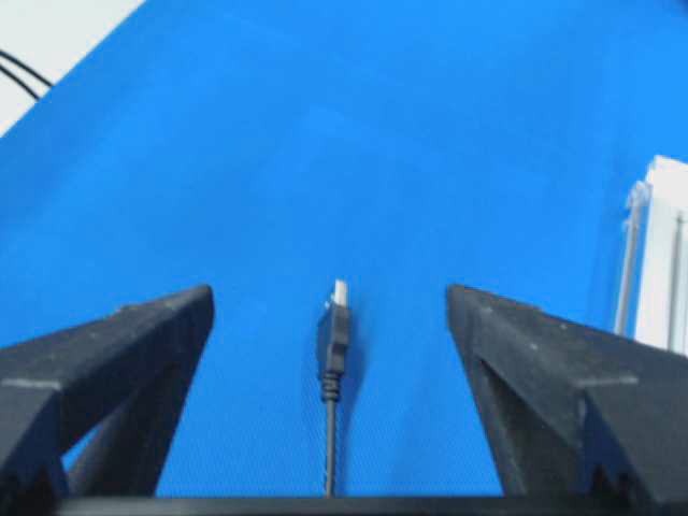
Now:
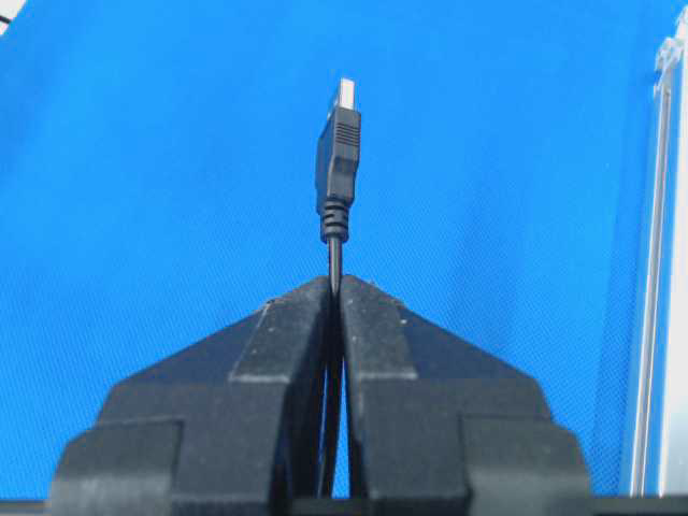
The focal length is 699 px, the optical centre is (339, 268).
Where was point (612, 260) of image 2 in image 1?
hidden
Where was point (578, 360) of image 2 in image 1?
hidden
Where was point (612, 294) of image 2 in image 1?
hidden
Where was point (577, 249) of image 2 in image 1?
hidden
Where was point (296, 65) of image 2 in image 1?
[305, 159]
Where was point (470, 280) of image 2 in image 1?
[444, 368]
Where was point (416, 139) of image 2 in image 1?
[407, 237]
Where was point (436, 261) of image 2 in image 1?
[415, 348]
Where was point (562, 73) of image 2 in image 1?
[543, 199]
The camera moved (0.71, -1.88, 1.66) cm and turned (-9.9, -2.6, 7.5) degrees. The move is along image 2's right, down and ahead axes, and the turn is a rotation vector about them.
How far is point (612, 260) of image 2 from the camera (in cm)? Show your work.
Same point in image 1: hidden, so can't triangulate
Depth by eye ≈ 26.2 cm
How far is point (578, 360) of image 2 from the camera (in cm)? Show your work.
Same point in image 1: hidden, so can't triangulate
Depth by eye ≈ 24.3 cm
